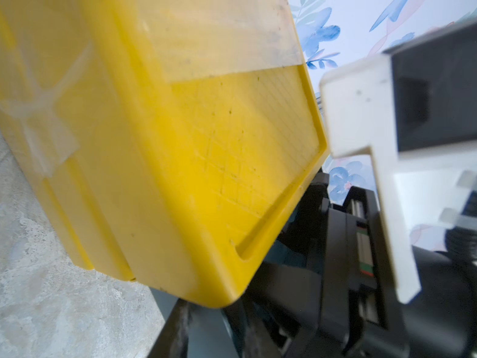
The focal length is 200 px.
If you want to line up with the pulled-out yellow drawer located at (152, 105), is it a left or a right move?
(A) right
(B) left
-> B
How much up-down offset separates the pulled-out yellow drawer from the TCP's approach line in the tool frame?
(A) down: 8.1 cm
(B) up: 8.1 cm
-> B
